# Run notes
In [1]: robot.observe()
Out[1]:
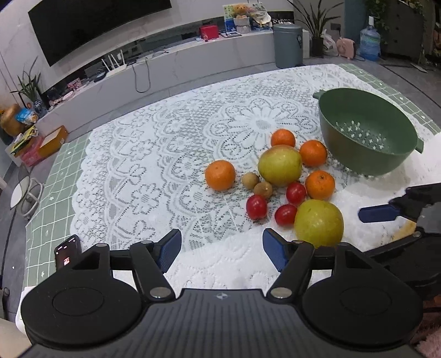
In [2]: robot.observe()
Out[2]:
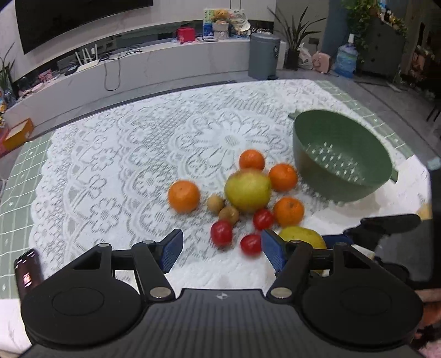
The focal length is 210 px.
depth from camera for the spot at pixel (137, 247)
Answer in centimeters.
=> Around 9.3 centimetres.
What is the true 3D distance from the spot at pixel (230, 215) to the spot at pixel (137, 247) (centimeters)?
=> Around 19.1 centimetres.
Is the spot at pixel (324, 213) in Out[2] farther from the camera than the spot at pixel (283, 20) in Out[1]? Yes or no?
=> No.
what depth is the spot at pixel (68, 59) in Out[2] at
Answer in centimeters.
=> Around 117.0 centimetres.
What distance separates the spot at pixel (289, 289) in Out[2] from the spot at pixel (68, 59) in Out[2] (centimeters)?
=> Around 209.5 centimetres.
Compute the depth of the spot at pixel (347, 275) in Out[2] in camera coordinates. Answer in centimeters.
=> Around 6.2 centimetres.
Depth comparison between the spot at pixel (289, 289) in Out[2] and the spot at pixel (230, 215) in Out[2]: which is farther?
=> The spot at pixel (230, 215) in Out[2].
